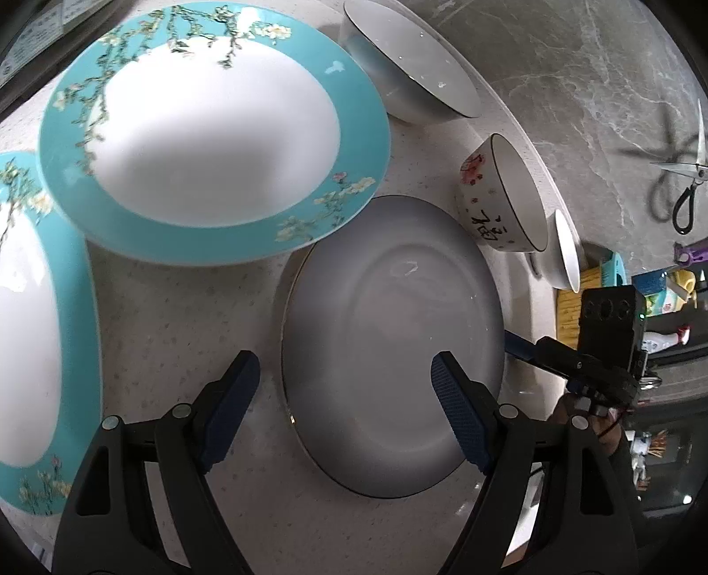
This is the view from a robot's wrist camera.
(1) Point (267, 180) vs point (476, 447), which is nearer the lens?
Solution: Point (476, 447) is nearer.
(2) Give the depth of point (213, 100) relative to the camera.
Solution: 137 millimetres, roughly.
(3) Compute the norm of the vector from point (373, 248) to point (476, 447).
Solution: Approximately 138 millimetres.
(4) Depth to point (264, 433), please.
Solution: I'd say 132 millimetres.
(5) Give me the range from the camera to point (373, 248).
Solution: Maybe 182 millimetres.
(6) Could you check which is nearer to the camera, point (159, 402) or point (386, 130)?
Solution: Should be point (159, 402).
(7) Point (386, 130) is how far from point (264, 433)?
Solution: Around 212 millimetres, point to point.
